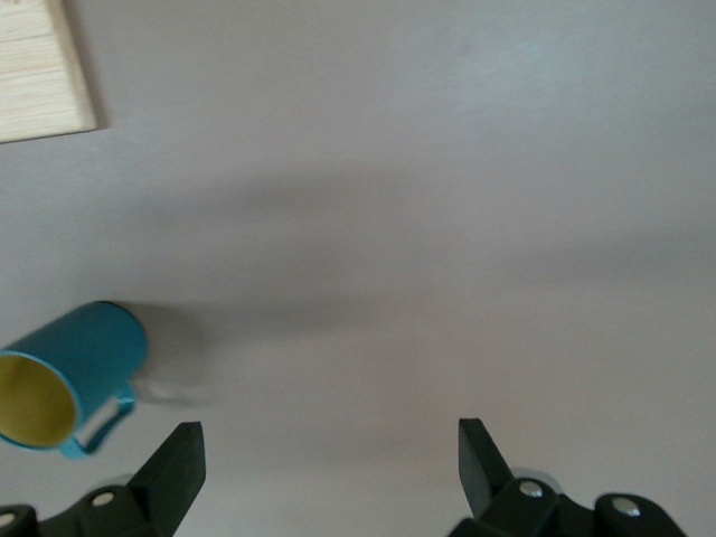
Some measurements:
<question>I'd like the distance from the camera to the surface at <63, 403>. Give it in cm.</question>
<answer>32.8</answer>
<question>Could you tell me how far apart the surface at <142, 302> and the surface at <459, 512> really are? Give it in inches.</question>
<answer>14.0</answer>
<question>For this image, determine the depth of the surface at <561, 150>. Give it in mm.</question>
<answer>315</answer>
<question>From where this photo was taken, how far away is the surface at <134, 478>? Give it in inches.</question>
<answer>4.6</answer>
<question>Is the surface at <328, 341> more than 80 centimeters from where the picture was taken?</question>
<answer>No</answer>
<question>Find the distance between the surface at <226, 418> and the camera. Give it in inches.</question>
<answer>15.8</answer>
